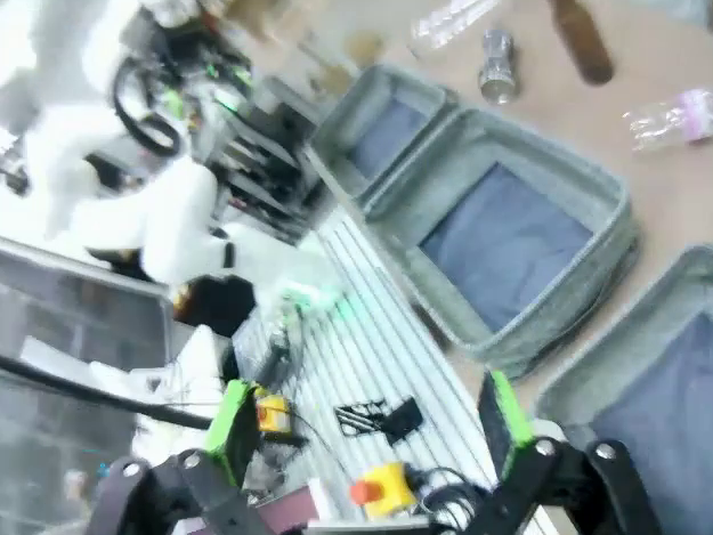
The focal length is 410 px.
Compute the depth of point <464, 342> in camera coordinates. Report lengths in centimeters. 35.8 centimetres
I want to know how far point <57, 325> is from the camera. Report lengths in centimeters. 280.6 centimetres
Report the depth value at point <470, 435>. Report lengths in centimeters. 57.4 centimetres
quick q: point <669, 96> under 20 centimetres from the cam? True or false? False
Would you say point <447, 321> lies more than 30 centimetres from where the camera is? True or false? True
